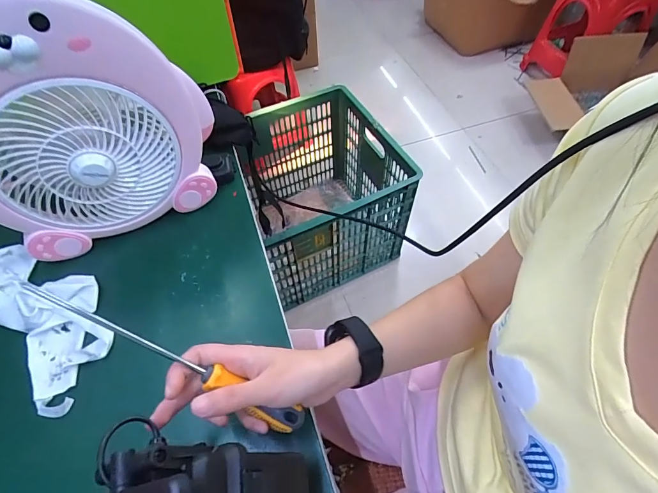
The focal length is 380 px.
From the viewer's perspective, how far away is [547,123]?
5.110 feet

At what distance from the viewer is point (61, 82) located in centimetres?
34.9

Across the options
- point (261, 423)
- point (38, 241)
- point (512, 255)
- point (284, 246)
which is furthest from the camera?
point (284, 246)

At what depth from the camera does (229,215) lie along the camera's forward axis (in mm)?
523

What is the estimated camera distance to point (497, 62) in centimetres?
170.1

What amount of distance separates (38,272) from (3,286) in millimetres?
39

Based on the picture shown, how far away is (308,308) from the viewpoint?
1190 millimetres

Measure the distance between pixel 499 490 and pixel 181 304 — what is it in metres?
0.381

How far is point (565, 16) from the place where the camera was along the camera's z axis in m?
1.695

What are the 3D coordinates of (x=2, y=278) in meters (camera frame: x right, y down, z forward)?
(-0.390, 0.038, 0.449)

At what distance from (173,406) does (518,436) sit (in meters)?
0.259

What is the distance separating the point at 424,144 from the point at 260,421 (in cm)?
132.4

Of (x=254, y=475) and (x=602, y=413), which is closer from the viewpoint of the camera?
(x=602, y=413)

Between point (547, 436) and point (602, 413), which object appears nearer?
point (602, 413)

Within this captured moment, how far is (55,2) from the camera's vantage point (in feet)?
1.041

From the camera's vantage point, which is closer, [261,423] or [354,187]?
[261,423]

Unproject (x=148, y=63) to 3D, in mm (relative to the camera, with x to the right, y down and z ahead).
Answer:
(-180, -182, 374)

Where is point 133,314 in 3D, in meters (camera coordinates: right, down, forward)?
(-0.225, 0.078, 0.432)

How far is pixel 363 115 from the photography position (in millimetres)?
1083

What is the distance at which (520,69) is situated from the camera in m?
1.683

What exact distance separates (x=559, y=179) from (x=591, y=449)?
171 millimetres

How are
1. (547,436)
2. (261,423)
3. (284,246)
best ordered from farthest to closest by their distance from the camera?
(284,246) > (261,423) > (547,436)

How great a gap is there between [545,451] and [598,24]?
170.4cm
